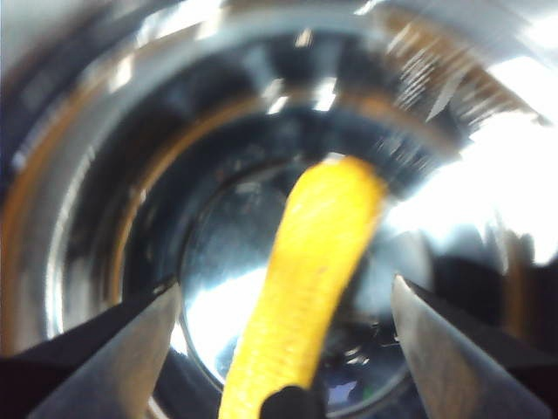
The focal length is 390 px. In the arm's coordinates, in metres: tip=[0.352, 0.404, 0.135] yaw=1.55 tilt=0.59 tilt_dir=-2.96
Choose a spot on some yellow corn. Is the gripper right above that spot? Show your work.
Yellow corn: pixel (309, 263)
Where the gripper would land: (292, 285)
Gap right in the image ≈ 0.007 m
Gap up in the image ≈ 0.008 m
Image right, in the arm's axes = (cos(yaw), sin(yaw)) = (cos(1.55), sin(1.55)) = (0.021, 1.000)
Image up, in the arm's axes = (-sin(yaw), cos(yaw)) = (-1.000, 0.021)
Move = gap right · image right + gap up · image up = 0.007 · (0.021, 1.000) + 0.008 · (-1.000, 0.021) = (-0.008, 0.007) m
Target = tip + move = (0.352, 0.404) + (-0.008, 0.007) = (0.344, 0.411) m
Length of the move = √((-0.008)² + 0.007²) = 0.011 m
Lined up (within 0.02 m)? 0.011 < 0.02, so yes
